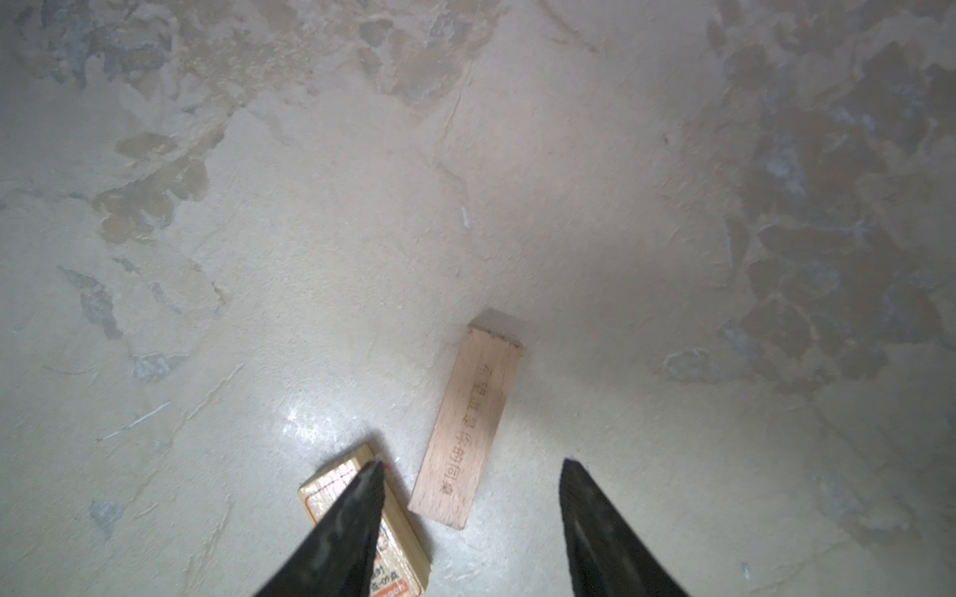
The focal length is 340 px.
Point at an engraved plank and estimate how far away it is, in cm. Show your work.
Position in the image: (468, 429)
Edges: (433, 521), (498, 332)
Span in pixels = √((498 − 433)² + (521 − 332)²) = 200 px
Real span ≈ 7.8 cm
Depth = focal length × real span ÷ span in pixels = 340 × 7.8 ÷ 200 = 13.3 cm
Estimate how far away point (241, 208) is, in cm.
15.6
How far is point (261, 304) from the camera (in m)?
0.155
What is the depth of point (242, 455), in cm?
15.6
